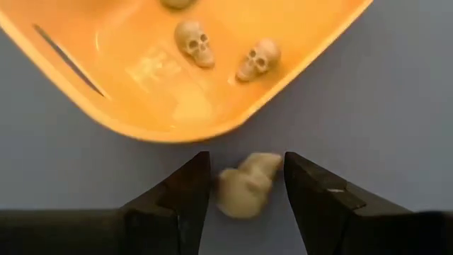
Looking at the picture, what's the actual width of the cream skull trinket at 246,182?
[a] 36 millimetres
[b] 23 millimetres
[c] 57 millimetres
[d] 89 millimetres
b

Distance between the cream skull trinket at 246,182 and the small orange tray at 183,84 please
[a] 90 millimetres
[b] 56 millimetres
b

